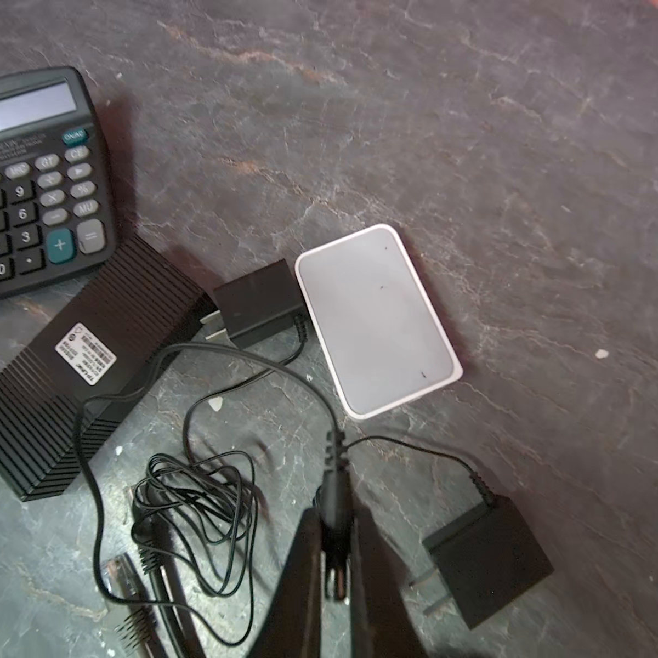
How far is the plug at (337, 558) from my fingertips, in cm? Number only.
1.3

